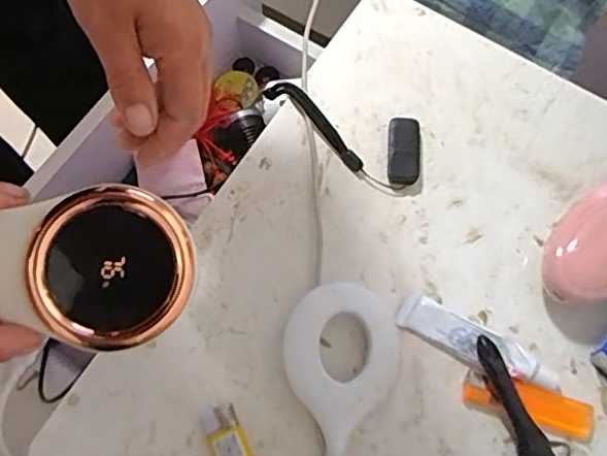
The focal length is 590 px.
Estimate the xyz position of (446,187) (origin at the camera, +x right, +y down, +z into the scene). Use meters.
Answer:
(0.112, -0.032, 0.459)

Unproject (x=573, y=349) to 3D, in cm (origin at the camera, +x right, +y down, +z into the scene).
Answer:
(19.3, 8.7, 41.9)

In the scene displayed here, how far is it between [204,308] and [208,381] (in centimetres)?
5.1

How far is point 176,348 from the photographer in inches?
16.21

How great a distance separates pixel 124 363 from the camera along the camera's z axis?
1.335 ft

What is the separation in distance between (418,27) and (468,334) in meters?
0.266

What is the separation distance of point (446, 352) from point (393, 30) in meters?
0.274

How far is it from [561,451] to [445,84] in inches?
11.48

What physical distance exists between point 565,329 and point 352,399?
0.167 metres

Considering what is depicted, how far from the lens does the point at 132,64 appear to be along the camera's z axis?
0.919 ft

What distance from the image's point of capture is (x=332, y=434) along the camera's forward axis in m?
0.379

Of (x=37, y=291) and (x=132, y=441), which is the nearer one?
(x=37, y=291)

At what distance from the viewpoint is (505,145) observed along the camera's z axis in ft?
1.549

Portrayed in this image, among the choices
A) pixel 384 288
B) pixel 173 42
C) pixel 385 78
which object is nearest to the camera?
pixel 173 42

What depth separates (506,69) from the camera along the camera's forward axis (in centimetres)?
49.5

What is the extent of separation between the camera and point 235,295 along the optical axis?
16.72 inches

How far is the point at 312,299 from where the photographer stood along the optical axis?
0.403 m

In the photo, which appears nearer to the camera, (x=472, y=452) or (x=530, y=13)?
(x=472, y=452)

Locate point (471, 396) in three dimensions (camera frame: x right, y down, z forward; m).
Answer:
(0.114, 0.115, 0.400)

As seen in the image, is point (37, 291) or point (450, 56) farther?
point (450, 56)

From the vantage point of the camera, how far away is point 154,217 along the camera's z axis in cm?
24.5

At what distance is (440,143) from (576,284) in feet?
0.486

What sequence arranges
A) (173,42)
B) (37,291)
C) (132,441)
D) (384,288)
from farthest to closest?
1. (384,288)
2. (132,441)
3. (173,42)
4. (37,291)
